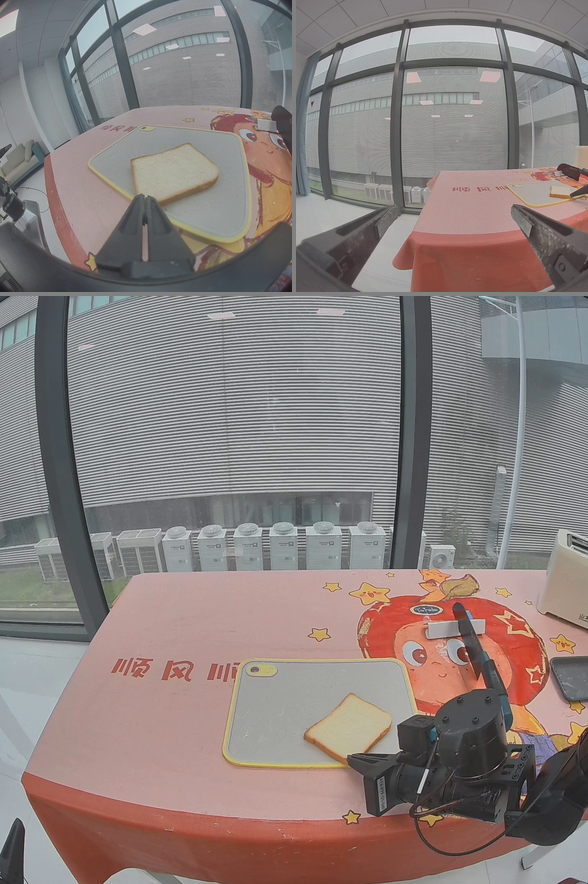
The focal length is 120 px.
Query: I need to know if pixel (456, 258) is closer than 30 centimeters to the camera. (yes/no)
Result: Yes.
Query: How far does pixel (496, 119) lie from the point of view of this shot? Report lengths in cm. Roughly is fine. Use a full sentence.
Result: The distance from the camera to pixel (496, 119) is 147 centimeters.
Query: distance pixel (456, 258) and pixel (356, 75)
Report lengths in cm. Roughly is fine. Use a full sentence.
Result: As the crow flies, pixel (456, 258) to pixel (356, 75) is 231 centimeters.
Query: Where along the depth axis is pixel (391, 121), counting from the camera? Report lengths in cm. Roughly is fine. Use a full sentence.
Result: In camera coordinates, pixel (391, 121) has a depth of 144 centimeters.
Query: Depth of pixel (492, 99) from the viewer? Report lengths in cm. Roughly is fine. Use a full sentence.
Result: Pixel (492, 99) has a depth from the camera of 146 centimeters.
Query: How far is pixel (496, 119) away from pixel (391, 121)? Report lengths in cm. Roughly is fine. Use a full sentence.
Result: The distance of pixel (496, 119) from pixel (391, 121) is about 132 centimeters.
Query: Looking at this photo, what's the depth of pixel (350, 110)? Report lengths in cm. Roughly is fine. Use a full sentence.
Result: Relative to the camera, pixel (350, 110) sits at a depth of 161 centimeters.
